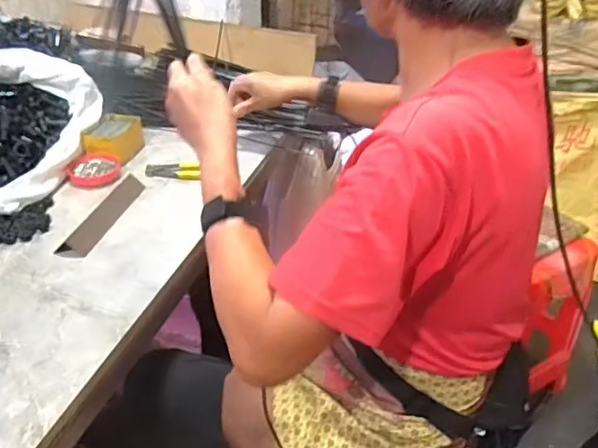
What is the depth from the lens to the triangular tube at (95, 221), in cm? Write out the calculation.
Opposite edges: (138, 179), (66, 257)
Real size across the view ≈ 17.4 cm
Size in pixels = √((138 - 66)² + (257 - 179)²) = 106 px
Focal length ≈ 530 px
Distance from the camera = focal length × real size / size in pixels = 530 × 17.4 / 106 = 87.0 cm
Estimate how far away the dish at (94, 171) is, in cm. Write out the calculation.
Opposite edges: (67, 172), (121, 172)
Real size across the view ≈ 10.1 cm
Size in pixels = 121 - 67 = 54 px
Distance from the camera = focal length × real size / size in pixels = 530 × 10.1 / 54 = 99.1 cm
